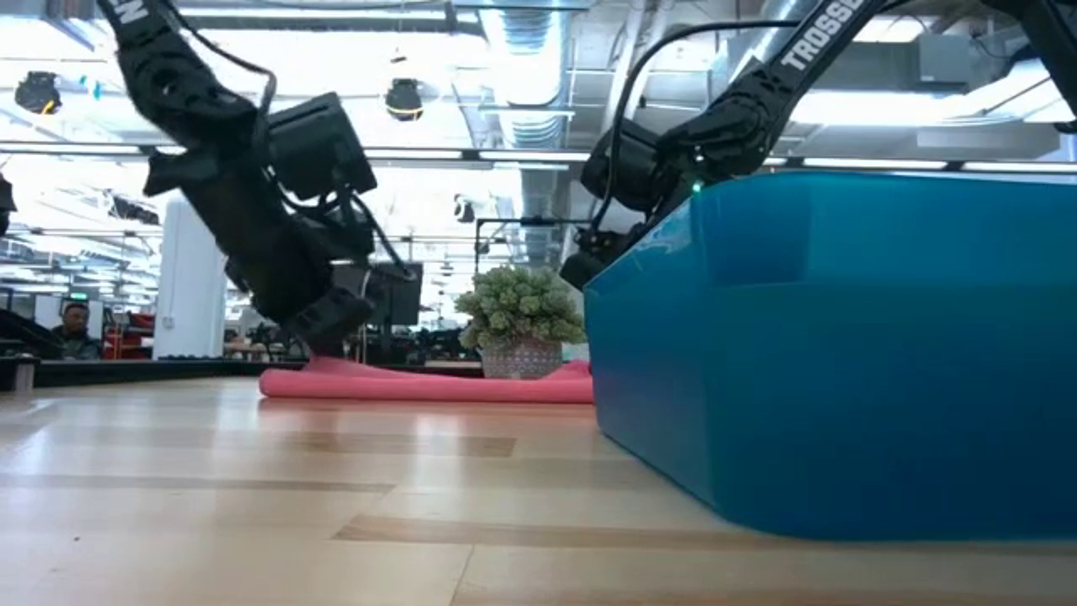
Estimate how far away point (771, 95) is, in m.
0.45
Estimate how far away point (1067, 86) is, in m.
0.42
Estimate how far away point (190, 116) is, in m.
0.39
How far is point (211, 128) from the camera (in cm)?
40.7
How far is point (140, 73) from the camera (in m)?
0.38
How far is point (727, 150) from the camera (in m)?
0.47
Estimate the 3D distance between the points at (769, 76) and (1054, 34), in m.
0.20
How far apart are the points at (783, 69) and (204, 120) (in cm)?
45.6
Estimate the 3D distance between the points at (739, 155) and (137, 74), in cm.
45.8
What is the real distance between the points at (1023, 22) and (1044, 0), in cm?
3.0
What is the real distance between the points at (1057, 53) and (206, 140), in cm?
64.7
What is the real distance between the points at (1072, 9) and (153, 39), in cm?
66.0
